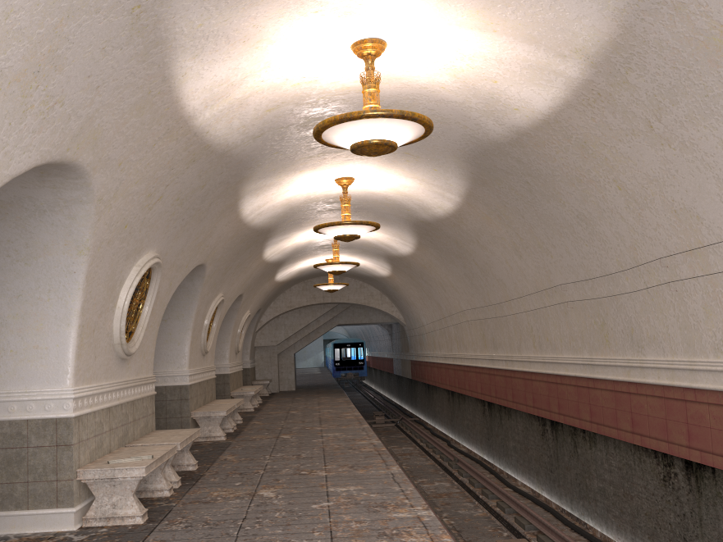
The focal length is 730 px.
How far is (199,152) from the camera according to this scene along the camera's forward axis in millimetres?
7108

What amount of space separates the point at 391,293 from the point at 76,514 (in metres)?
18.0

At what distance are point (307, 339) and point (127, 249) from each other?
804 inches

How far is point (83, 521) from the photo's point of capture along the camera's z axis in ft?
20.7

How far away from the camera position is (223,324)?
18141 mm

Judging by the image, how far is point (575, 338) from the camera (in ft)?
31.3

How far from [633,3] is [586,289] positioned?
4.61 metres

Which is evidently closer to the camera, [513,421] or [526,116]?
[526,116]

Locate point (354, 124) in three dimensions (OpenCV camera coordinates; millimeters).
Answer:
(-53, -1155, 5744)

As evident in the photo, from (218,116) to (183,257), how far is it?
337 cm

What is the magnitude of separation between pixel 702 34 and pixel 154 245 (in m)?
5.71

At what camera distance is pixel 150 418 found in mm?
9305

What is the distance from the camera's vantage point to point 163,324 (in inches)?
482

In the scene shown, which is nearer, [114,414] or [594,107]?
[594,107]

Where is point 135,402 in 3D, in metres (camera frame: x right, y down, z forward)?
(-2.69, 1.57, 8.58)

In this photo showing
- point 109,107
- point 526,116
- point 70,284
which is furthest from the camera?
point 526,116

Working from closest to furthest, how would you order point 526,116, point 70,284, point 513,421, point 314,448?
point 70,284 < point 526,116 < point 314,448 < point 513,421

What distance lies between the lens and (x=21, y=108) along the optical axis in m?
4.06

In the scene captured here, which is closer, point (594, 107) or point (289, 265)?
point (594, 107)

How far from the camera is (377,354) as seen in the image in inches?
1532

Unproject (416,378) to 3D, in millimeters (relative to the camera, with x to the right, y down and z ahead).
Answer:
(1859, 3645, 24679)

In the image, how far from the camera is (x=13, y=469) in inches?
246

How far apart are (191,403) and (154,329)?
3.36 metres
